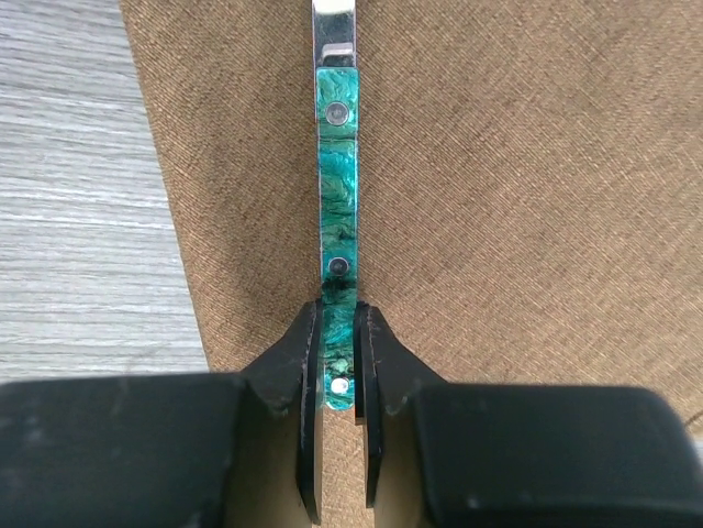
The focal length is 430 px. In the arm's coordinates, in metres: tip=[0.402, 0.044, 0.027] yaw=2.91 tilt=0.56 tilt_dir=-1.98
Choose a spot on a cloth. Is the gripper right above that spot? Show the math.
Cloth: at (531, 149)
Where the gripper would land: (345, 315)
Gap right in the image ≈ 0.064 m
Gap up in the image ≈ 0.055 m
Image right, in the arm's axes = (cos(yaw), sin(yaw)) = (cos(2.91), sin(2.91)) = (-0.973, 0.230)
Image up, in the arm's axes = (-sin(yaw), cos(yaw)) = (-0.230, -0.973)
Move = gap right * image right + gap up * image up = 0.064 * (-0.973, 0.230) + 0.055 * (-0.230, -0.973) = (-0.075, -0.039) m
Target = tip + move = (0.402, 0.044) + (-0.075, -0.039) = (0.327, 0.005) m
Distance to move = sqrt((-0.075)^2 + (-0.039)^2) = 0.085 m
Lined up (within 0.02 m)? 0.085 >= 0.02, so no
